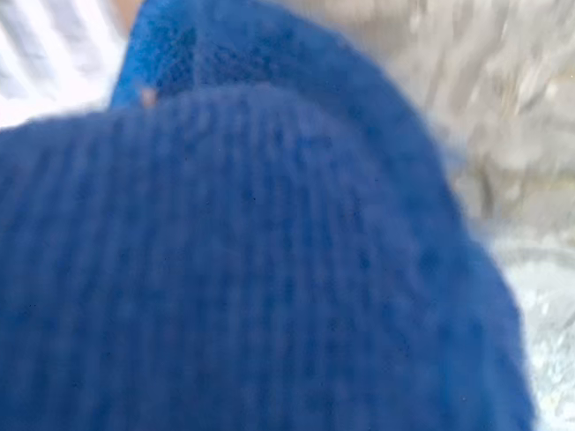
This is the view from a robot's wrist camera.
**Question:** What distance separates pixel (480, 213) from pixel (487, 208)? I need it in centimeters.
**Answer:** 0.4 cm

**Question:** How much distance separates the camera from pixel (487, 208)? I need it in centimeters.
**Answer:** 25.3 cm

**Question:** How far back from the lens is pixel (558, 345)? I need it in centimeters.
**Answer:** 24.9 cm

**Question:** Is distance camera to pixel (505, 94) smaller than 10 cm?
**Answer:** Nope

